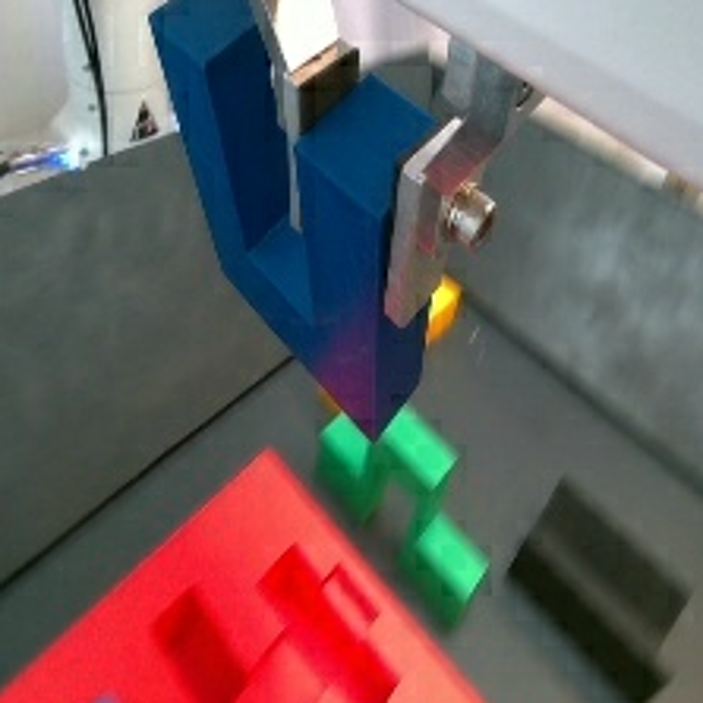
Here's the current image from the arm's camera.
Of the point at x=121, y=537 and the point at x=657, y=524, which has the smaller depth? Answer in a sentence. Of the point at x=121, y=537 and the point at x=657, y=524, the shallower in depth is the point at x=121, y=537.
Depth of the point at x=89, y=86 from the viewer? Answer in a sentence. In camera coordinates, the point at x=89, y=86 has a depth of 20.3 inches.
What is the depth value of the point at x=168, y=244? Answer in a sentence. Measured from the camera, the point at x=168, y=244 is 18.0 inches away.
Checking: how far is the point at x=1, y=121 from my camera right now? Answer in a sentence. Seen from the camera, the point at x=1, y=121 lies at a depth of 27.6 inches.
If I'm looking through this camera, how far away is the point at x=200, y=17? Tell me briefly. The point at x=200, y=17 sits 6.1 inches from the camera.
